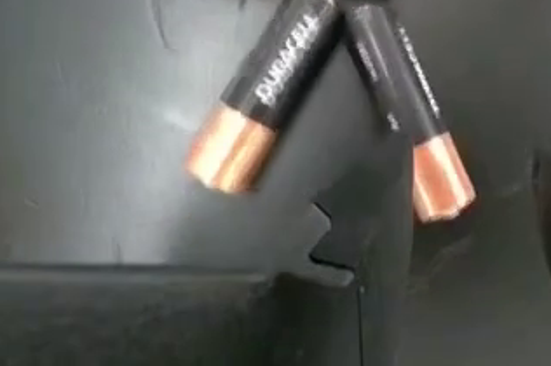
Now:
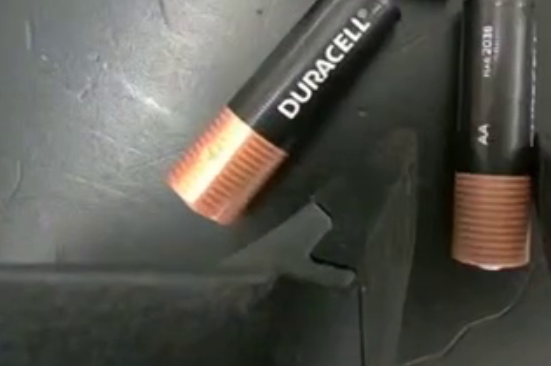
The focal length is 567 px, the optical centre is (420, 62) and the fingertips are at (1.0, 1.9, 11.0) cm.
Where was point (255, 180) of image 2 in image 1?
[253, 156]
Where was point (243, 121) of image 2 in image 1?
[235, 110]
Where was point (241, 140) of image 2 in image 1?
[236, 125]
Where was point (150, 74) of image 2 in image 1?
[160, 87]
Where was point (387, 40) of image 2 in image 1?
[341, 34]
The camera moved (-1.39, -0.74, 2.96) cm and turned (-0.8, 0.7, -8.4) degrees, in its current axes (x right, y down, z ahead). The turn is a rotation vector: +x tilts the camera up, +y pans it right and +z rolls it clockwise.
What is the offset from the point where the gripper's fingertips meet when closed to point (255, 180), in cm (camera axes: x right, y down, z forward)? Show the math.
Match in image 1: (253, 156)
Lens distortion: small
Corrected for the turn = (253, 156) rotated by (0.8, -0.7, 8.4) degrees = (234, 122)
Parallax in y = 122 − 180 = -58 px
Pixels from centre = 122 − 62 = 60 px
Depth = (focal length × move down − pixels from centre × move ahead) ÷ parallax = (567 × (-0.74) − 60 × 2.96) ÷ (-58) = (-419.58 − 177.6) ÷ (-58) = -597.18 ÷ (-58) = 10.3 cm
Right of the camera = (x − centre x) × depth ÷ focal length = (255 − 420) × 10.3 ÷ 567 = -3.0 cm
Down from the camera = (y − centre y) × depth ÷ focal length = (180 − 62) × 10.3 ÷ 567 = 2.1 cm
Offset = (right, down, depth) − fingertips = (-3.0, 2.1, 10.3) − (1.0, 1.9, 11.0) = (-4.0, 0.2, -0.7) cm
Is that point where the fingertips would close? maybe
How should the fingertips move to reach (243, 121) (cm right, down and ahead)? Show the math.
Match in image 1: (235, 110)
Lens distortion: small
Corrected for the turn = (235, 110) rotated by (0.8, -0.7, 8.4) degrees = (223, 74)
Parallax in y = 74 − 121 = -47 px
Pixels from centre = 74 − 62 = 12 px
Depth = (focal length × move down − pixels from centre × move ahead) ÷ parallax = (567 × (-0.74) − 12 × 2.96) ÷ (-47) = (-419.58 − 35.52) ÷ (-47) = -455.1 ÷ (-47) = 9.7 cm
Right of the camera = (x − centre x) × depth ÷ focal length = (243 − 420) × 9.7 ÷ 567 = -3.0 cm
Down from the camera = (y − centre y) × depth ÷ focal length = (121 − 62) × 9.7 ÷ 567 = 1.0 cm
Offset = (right, down, depth) − fingertips = (-3.0, 1.0, 9.7) − (1.0, 1.9, 11.0) = (-4.0, -0.9, -1.3) cm
Is that point where the fingertips would close? maybe
